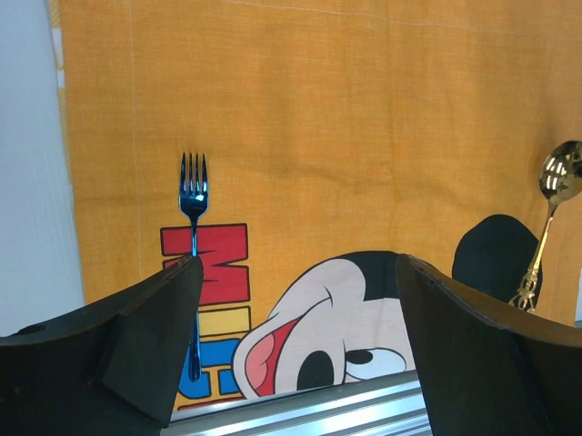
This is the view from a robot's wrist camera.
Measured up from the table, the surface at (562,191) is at 3 cm.
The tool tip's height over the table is 18 cm.
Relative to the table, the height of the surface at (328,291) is 0 cm.
